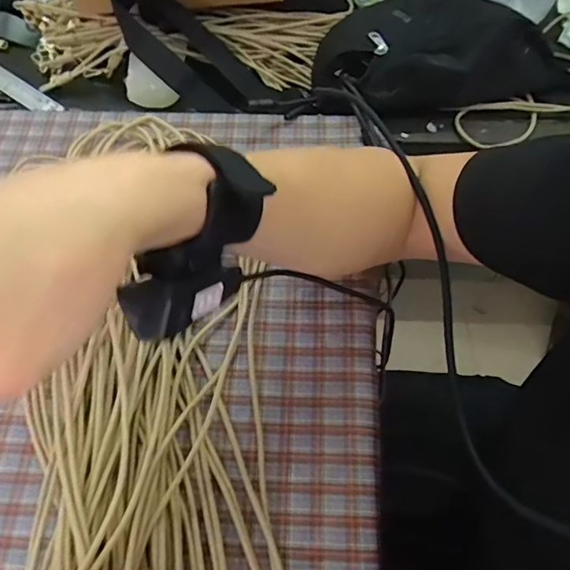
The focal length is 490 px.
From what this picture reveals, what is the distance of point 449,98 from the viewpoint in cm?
55.6

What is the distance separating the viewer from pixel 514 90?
562 mm

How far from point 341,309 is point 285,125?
209 millimetres

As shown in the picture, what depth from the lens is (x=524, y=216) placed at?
31.8cm

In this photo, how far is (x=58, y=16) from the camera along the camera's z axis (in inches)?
24.81

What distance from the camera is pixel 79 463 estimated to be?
0.327 m

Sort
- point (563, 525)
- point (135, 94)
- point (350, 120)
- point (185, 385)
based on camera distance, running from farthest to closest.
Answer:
point (135, 94)
point (350, 120)
point (563, 525)
point (185, 385)

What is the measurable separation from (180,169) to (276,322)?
0.224 meters

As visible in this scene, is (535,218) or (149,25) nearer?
(535,218)

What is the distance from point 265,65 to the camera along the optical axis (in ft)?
1.897

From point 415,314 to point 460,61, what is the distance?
81.1 cm

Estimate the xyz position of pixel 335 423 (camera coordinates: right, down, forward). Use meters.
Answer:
(0.038, 0.104, 0.369)

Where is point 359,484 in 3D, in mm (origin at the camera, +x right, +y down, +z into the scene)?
(53, 141, 349)

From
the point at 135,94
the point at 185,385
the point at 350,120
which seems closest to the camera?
the point at 185,385

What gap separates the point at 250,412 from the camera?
375 mm

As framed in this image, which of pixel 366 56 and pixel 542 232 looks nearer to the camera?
pixel 542 232

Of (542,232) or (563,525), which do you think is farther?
(563,525)

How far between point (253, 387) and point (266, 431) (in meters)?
0.034

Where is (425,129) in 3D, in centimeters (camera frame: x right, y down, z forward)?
(16.1, -17.8, 56.0)

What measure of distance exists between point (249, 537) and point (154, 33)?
522 mm

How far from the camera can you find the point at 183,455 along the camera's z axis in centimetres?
36.1

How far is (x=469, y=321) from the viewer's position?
1.236 m

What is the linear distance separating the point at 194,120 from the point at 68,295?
38.6cm
